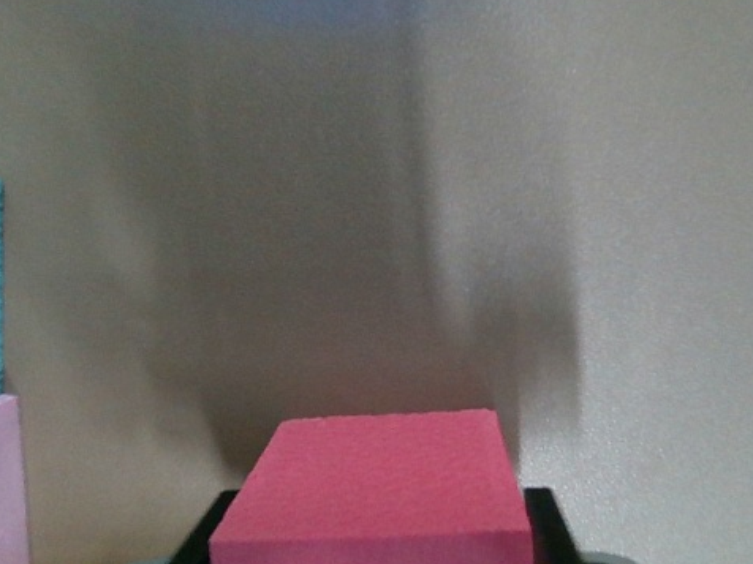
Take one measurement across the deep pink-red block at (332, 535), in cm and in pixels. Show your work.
True span ≈ 5.9 cm
Edges: (212, 535), (530, 535)
Span in the image = 530 − 212 = 318 px
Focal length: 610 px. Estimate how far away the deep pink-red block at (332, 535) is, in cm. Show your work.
Distance = focal length × true span ÷ span in the image = 610 × 5.9 ÷ 318 = 11.3 cm
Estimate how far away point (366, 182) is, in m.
0.162
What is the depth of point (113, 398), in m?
0.169
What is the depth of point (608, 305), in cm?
16.7
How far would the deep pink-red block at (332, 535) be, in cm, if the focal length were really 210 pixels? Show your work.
Distance = focal length × true span ÷ span in the image = 210 × 5.9 ÷ 318 = 3.9 cm
